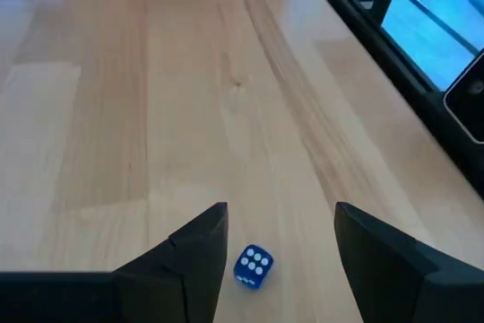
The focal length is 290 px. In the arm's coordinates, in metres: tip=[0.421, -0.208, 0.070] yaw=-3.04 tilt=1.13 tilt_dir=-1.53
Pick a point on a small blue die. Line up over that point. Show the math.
Small blue die: pixel (254, 264)
Where the gripper would land: (266, 252)
Gap right in the picture ≈ -0.005 m
Gap up in the picture ≈ -0.006 m
Picture right, in the arm's axes = (cos(yaw), sin(yaw)) = (cos(-3.04), sin(-3.04)) = (-0.995, -0.101)
Picture up, in the arm's axes = (-sin(yaw), cos(yaw)) = (0.101, -0.995)
Move = gap right * picture right + gap up * picture up = -0.005 * (-0.995, -0.101) + (-0.006) * (0.101, -0.995) = (0.004, 0.006) m
New position = tip + move = (0.421, -0.208) + (0.004, 0.006) = (0.425, -0.202) m
Distance to move = sqrt(0.004^2 + 0.006^2) = 0.007 m
Already lined up (within 0.02 m)? 0.007 < 0.02, so yes
